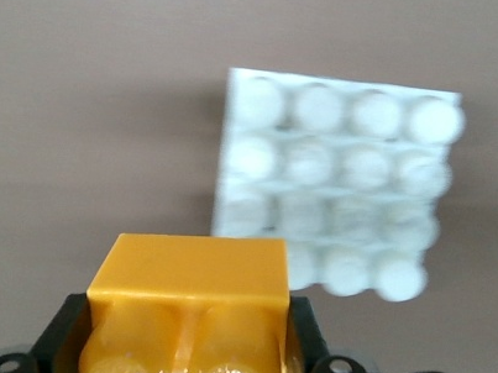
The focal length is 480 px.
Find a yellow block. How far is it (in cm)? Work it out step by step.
Pixel: (194, 308)
Opposite edges: (93, 319), (285, 330)
Apparent size = sqrt((285 - 93)^2 + (330 - 319)^2) = 192 px
Actual size ≈ 5.9 cm
Depth = focal length * actual size / apparent size = 480 * 5.9 / 192 = 14.8 cm
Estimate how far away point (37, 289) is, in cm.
30.8
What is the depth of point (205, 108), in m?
0.28
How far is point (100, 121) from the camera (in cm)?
28.0
